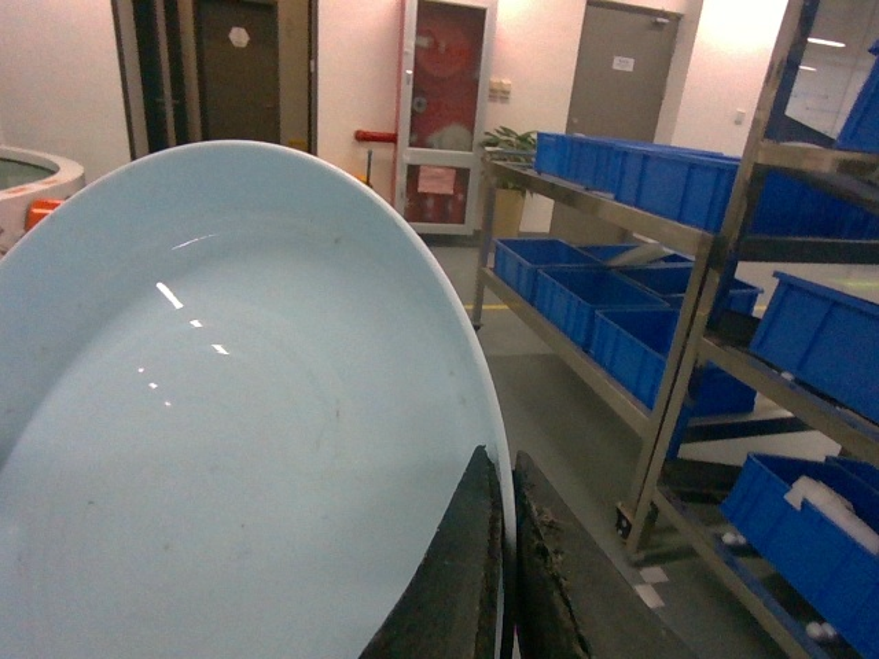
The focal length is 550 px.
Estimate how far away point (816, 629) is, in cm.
104.9
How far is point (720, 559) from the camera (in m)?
1.179
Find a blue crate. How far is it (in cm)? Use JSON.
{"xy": [816, 332], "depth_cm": 103.6}
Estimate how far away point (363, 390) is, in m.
0.119
